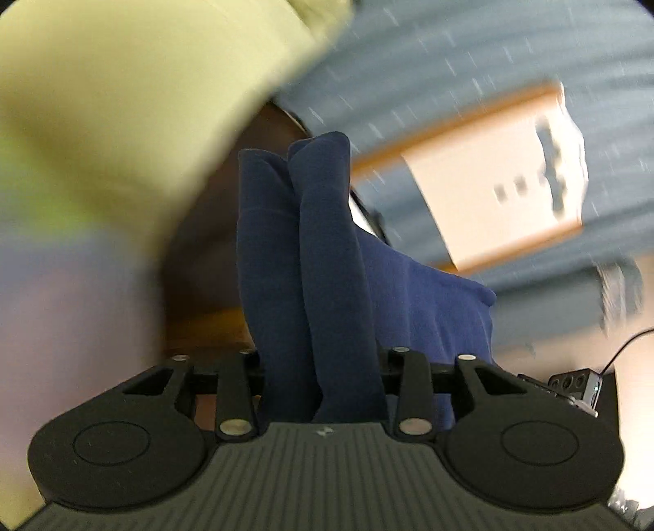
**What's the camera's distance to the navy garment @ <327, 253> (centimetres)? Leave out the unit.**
10.3

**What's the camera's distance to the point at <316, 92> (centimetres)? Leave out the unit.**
107.5

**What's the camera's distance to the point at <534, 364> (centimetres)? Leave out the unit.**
163.3

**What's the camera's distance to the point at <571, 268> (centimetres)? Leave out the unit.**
162.5

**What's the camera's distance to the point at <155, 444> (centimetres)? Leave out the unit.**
5.1

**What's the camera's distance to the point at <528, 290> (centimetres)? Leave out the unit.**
171.8

